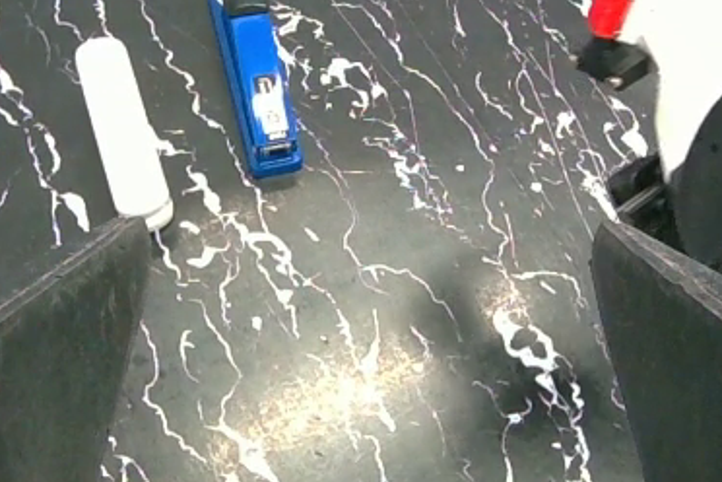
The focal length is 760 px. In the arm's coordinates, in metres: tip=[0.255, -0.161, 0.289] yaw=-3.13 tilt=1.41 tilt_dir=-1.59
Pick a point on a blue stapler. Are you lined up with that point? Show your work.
Blue stapler: pixel (253, 67)
Where the gripper would land if it went straight down: (297, 457)
Offset right in the picture ≈ -0.040 m
Offset up in the picture ≈ 0.204 m
Picture right, in the arm's axes = (cos(yaw), sin(yaw)) = (cos(-3.13), sin(-3.13)) = (-1.000, -0.012)
Picture up, in the arm's axes = (-sin(yaw), cos(yaw)) = (0.012, -1.000)
Move = offset right × picture right + offset up × picture up = -0.040 × (-1.000, -0.012) + 0.204 × (0.012, -1.000) = (0.042, -0.204) m
Target = tip + move = (0.255, -0.161) + (0.042, -0.204) = (0.297, -0.365) m
Distance to move = √(0.042² + (-0.204)²) = 0.208 m
Lined up (within 0.02 m)? 0.208 ≥ 0.02, so no
